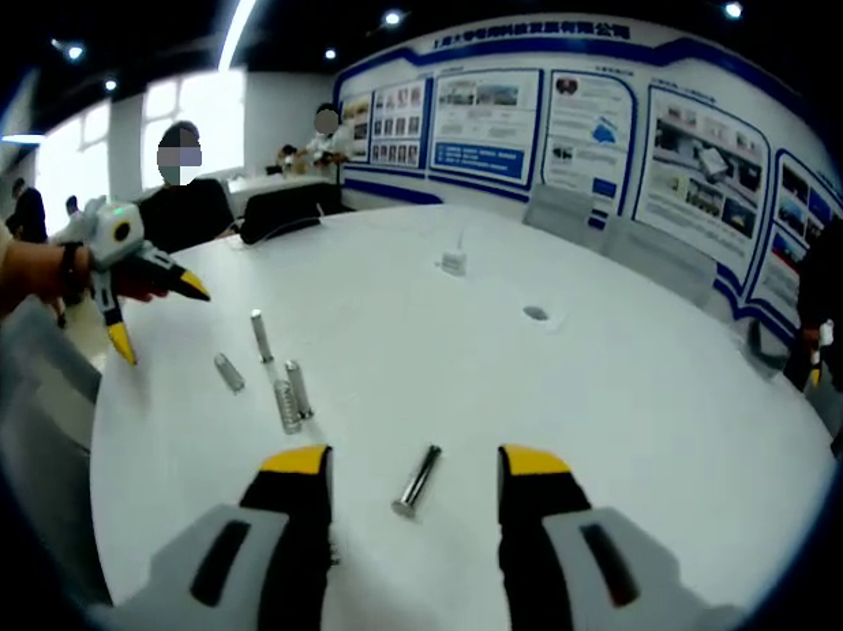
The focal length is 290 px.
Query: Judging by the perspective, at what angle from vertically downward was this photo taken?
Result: approximately 58 degrees
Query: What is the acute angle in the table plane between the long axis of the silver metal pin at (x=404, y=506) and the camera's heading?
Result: approximately 17 degrees
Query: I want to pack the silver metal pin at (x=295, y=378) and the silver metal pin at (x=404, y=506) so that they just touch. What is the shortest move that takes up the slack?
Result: approximately 9.8 cm
